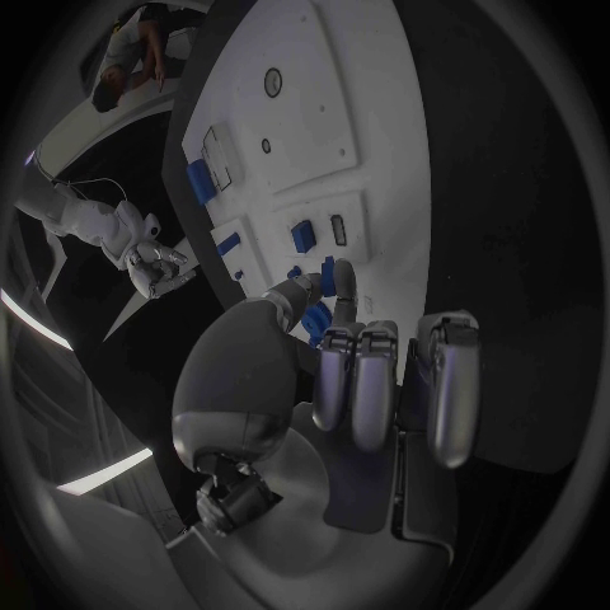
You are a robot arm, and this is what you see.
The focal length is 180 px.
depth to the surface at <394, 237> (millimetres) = 127
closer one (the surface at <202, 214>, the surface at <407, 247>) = surface at <407, 247>
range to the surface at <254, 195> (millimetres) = 202
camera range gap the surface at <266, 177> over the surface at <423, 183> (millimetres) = 73
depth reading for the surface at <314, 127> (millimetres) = 106
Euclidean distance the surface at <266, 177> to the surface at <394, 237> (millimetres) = 139
